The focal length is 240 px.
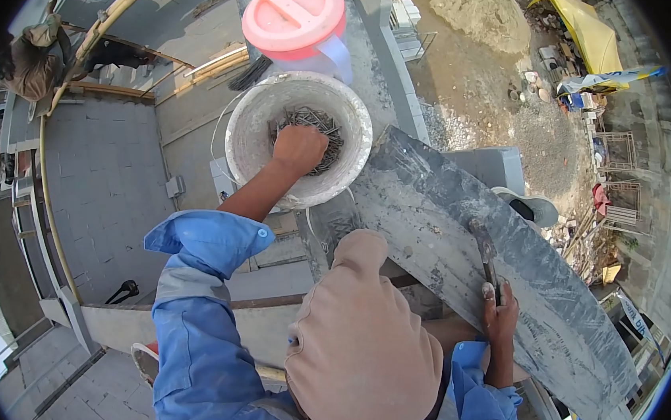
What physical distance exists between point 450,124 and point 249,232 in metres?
5.456

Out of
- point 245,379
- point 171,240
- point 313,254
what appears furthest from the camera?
point 313,254

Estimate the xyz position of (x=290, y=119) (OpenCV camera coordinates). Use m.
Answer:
(-0.098, -0.203, 0.513)

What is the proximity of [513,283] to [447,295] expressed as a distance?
151 mm

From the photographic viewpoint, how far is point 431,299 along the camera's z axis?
0.540m

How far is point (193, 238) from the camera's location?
28.3 cm

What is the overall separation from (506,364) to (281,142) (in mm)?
578

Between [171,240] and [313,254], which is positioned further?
[313,254]

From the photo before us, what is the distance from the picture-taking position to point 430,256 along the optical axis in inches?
18.65

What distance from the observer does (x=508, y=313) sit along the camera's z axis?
322 mm

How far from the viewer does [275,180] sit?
1.242 feet

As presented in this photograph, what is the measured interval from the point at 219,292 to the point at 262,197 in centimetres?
15.6

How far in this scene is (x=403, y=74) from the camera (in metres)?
1.432

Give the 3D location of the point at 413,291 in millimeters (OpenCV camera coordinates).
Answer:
(188, 193, 539)

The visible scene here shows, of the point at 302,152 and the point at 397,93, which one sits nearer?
the point at 302,152

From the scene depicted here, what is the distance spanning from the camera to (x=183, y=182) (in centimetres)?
249.3

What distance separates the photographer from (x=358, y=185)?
54.6 cm

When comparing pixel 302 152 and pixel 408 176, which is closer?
pixel 302 152

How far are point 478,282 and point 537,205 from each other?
34.8cm

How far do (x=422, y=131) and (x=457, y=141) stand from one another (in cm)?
393.6

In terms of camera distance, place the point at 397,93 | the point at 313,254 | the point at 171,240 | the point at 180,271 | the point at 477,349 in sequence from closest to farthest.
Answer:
1. the point at 180,271
2. the point at 171,240
3. the point at 477,349
4. the point at 313,254
5. the point at 397,93

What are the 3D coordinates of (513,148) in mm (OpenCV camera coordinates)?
(539, -194, 580)

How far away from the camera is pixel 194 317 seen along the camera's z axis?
216 mm
